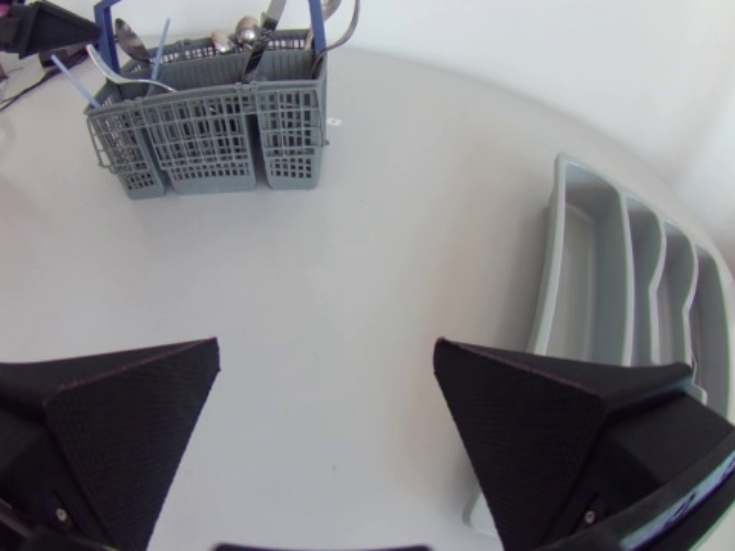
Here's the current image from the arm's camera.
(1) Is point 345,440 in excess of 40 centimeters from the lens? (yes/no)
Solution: no
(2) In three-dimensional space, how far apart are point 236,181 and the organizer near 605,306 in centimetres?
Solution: 36.6
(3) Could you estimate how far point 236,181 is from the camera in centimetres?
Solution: 30.8
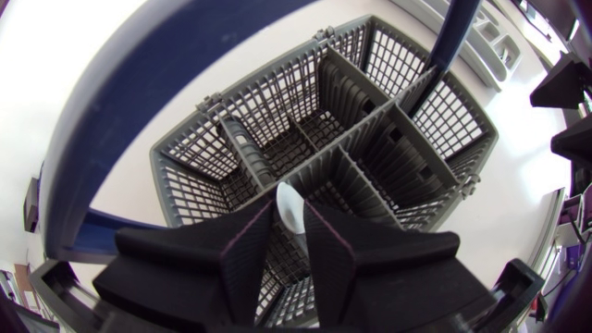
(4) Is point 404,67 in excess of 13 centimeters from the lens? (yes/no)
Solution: yes
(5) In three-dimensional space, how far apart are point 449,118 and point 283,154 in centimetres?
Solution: 17.0
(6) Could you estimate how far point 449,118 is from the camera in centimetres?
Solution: 14.2
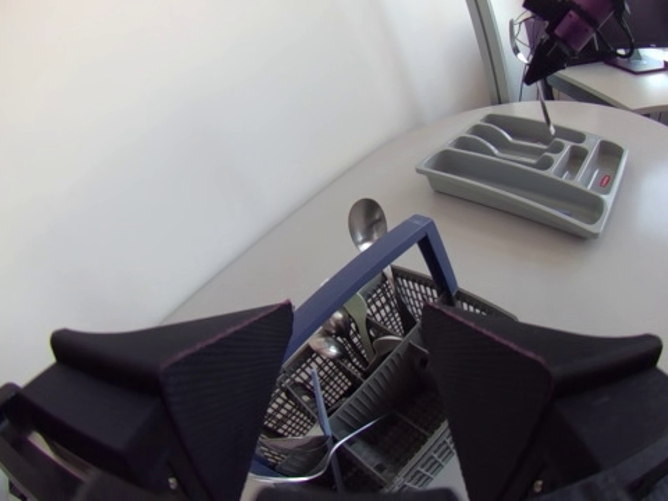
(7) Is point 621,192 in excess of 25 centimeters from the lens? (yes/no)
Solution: yes
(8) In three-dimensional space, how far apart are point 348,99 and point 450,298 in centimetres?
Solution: 66.6
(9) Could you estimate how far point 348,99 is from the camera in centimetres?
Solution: 76.0
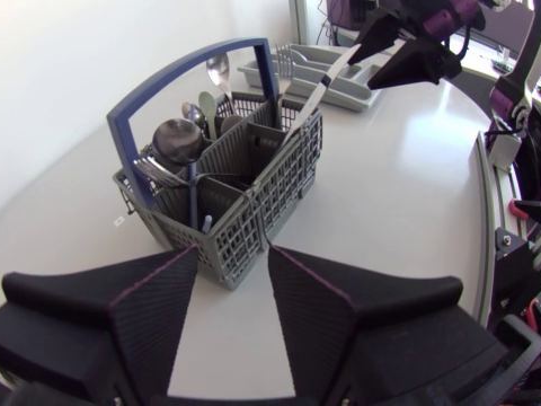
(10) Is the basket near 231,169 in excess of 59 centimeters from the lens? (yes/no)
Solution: no
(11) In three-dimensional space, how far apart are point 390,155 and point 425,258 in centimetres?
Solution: 20.3
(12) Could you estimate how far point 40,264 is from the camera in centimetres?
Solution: 28.9
